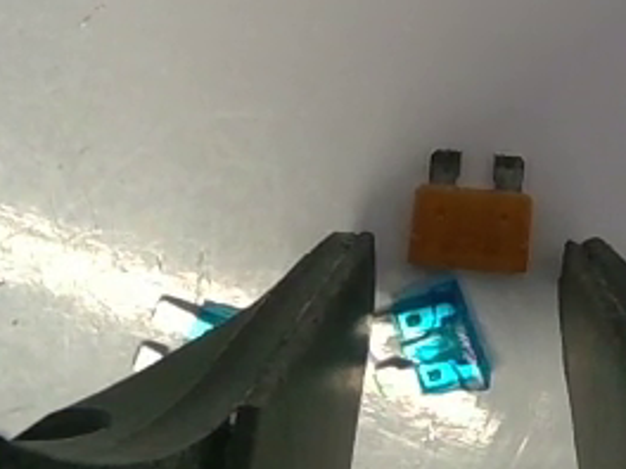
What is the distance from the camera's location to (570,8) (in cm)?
13.1

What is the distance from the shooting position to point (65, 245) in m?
0.159

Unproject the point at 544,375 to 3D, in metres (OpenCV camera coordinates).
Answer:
(0.039, 0.024, 0.156)

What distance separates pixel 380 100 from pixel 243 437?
76mm

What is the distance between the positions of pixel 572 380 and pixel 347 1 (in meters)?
0.065

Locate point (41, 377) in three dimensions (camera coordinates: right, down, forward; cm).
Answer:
(-4.5, 2.4, 17.0)

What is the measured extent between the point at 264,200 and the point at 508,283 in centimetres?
4.1

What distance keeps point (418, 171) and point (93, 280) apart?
5.6 centimetres

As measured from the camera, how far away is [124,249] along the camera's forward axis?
0.158 m

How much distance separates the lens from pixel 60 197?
0.156 m

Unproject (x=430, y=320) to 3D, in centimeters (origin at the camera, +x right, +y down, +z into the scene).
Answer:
(1.9, 1.4, 15.2)

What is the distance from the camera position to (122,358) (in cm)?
16.6

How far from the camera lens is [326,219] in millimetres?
151

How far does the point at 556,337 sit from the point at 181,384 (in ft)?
0.267

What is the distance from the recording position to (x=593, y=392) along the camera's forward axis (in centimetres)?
11.1

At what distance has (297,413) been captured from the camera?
9.4 cm

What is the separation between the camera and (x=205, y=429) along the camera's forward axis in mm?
75

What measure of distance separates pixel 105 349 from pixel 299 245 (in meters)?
0.038
